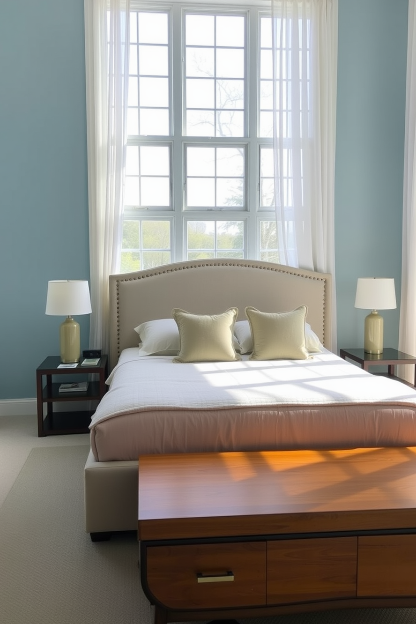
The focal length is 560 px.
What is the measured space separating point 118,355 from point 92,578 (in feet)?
7.20

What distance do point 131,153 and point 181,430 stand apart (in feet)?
8.98

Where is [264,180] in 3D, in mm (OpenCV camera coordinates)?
(484, -1121, 4698)

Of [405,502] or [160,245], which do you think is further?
[160,245]

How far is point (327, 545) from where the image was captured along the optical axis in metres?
1.96

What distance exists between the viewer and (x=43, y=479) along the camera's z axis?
11.0 ft

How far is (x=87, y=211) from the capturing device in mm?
4462

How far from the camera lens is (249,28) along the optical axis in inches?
177

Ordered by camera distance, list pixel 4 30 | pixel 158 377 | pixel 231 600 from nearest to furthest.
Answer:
pixel 231 600
pixel 158 377
pixel 4 30

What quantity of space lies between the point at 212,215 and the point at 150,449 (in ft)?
8.30

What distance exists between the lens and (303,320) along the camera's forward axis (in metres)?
3.94

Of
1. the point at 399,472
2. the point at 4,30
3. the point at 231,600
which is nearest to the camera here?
the point at 231,600

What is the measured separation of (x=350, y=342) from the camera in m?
4.83

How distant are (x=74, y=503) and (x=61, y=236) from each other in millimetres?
2218

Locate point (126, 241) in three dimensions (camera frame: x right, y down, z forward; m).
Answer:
(-0.67, -0.59, 4.59)

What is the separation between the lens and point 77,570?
7.90 feet

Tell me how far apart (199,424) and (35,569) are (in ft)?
3.04

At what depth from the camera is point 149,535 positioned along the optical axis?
1.90 m

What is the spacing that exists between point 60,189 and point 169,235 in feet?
3.10

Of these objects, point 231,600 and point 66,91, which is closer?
point 231,600

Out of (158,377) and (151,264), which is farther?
(151,264)

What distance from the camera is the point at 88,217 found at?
14.6ft

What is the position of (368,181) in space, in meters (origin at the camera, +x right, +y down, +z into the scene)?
(1.38, -1.12, 4.72)
